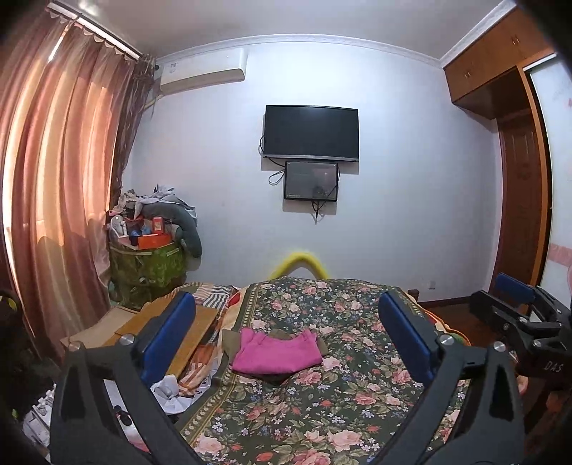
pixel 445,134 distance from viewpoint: 1.51 m
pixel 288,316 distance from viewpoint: 0.83 m
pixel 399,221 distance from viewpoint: 1.66 m
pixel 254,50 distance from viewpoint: 1.51 m
